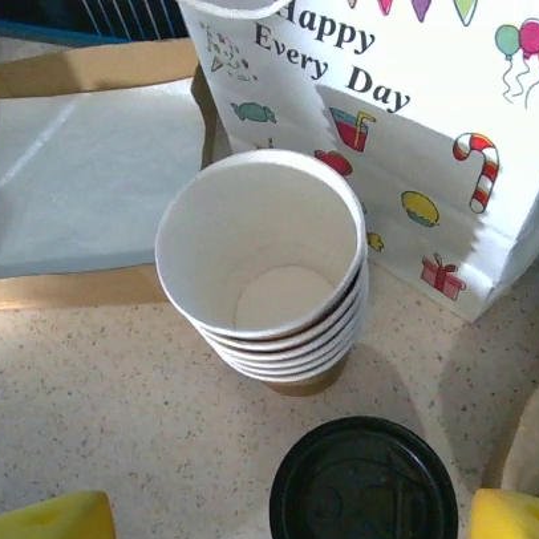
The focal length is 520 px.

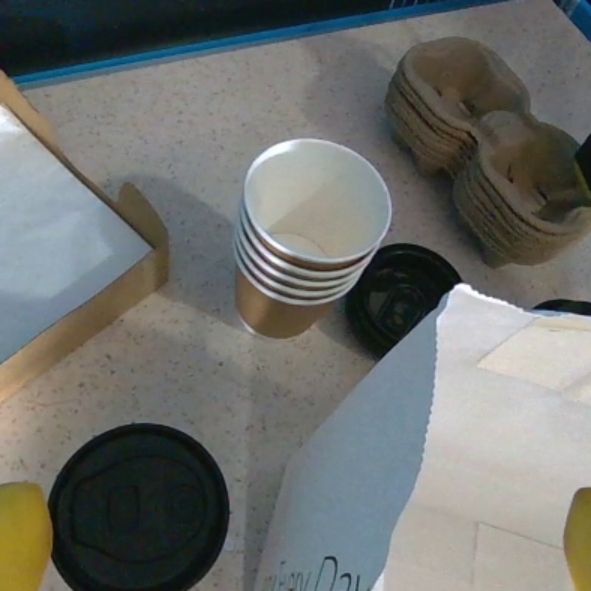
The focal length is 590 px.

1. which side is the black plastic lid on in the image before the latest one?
right
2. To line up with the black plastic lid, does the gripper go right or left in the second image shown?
left
